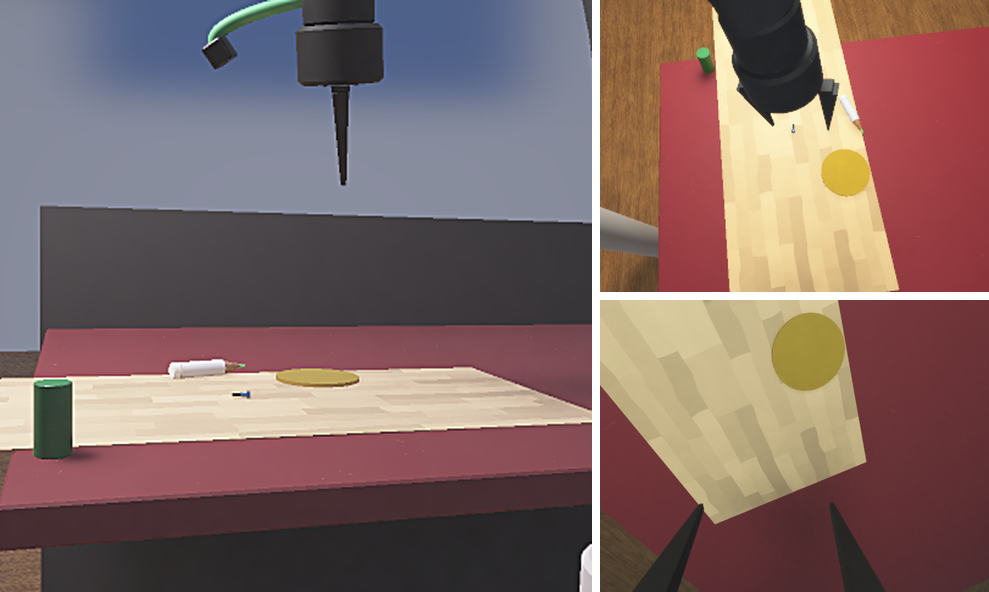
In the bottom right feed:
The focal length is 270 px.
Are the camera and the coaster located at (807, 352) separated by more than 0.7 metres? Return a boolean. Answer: false
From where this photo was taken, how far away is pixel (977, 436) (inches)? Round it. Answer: 20 inches
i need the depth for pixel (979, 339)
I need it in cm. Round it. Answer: 39 centimetres
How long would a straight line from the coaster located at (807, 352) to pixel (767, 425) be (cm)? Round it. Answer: 11 centimetres
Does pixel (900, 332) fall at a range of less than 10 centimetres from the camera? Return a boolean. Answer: false
